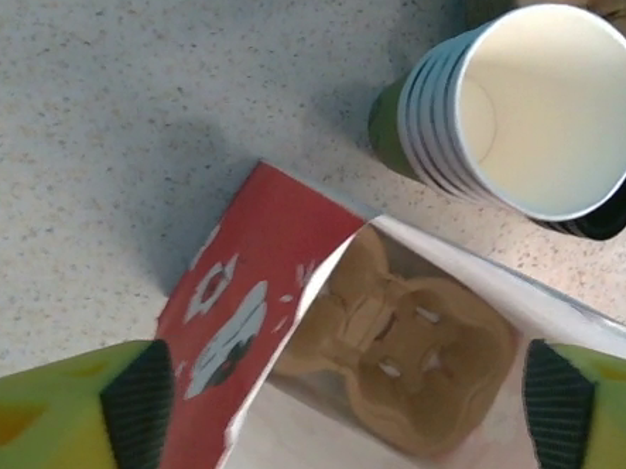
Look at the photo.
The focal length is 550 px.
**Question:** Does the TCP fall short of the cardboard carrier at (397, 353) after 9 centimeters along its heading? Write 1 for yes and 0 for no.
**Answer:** 1

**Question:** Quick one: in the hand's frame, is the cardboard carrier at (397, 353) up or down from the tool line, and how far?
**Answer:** Down 20.0 centimeters

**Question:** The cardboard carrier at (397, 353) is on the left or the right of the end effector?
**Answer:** Right

